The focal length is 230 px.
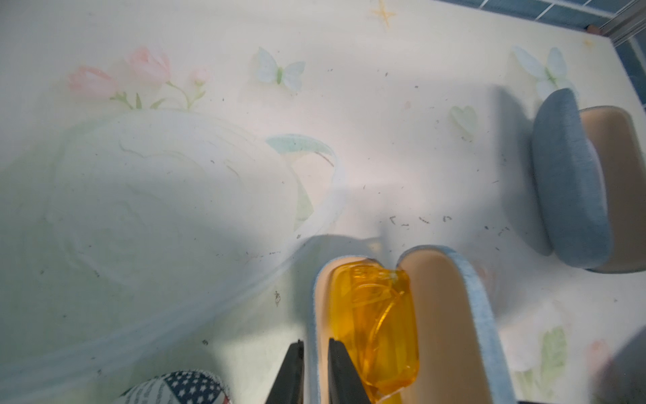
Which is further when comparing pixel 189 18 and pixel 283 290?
pixel 189 18

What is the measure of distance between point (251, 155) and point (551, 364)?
30.0 cm

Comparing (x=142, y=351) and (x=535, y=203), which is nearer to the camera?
(x=142, y=351)

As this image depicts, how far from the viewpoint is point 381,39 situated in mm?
232

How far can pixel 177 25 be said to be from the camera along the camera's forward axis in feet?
0.568

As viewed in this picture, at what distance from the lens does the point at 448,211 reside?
0.664 feet

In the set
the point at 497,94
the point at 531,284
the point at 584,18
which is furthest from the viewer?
the point at 584,18

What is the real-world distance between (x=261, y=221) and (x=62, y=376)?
12.1 centimetres

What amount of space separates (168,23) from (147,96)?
63 millimetres

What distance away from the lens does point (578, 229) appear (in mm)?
188

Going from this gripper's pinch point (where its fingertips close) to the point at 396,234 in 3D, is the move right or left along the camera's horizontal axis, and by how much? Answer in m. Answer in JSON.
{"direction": "right", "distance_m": 0.065}

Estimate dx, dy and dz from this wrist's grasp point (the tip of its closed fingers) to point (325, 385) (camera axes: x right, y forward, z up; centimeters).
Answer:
(0.5, 2.1, -3.2)

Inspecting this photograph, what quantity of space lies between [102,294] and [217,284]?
5.8 centimetres

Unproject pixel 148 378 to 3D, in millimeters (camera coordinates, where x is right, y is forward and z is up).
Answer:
(-89, 120, -82)

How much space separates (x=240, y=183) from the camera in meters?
0.158

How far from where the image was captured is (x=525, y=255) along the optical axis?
21.6 centimetres

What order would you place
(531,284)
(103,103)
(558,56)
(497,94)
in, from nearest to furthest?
(103,103) → (531,284) → (497,94) → (558,56)

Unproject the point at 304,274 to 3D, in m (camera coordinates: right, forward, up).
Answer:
(-0.008, 0.155, -0.038)

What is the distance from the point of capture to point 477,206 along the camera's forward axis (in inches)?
8.41

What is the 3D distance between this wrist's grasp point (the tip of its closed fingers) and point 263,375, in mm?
64

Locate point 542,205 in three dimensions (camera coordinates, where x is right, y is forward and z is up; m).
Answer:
(0.229, 0.229, 0.009)

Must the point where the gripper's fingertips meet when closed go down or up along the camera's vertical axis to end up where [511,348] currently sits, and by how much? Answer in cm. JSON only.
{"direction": "down", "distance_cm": 5.3}

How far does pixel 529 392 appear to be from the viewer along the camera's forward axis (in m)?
0.183

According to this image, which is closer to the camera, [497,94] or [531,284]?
[531,284]

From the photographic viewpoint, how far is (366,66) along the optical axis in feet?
0.712

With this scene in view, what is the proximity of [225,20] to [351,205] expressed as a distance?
6.92 inches

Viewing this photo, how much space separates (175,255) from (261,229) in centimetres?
5.3
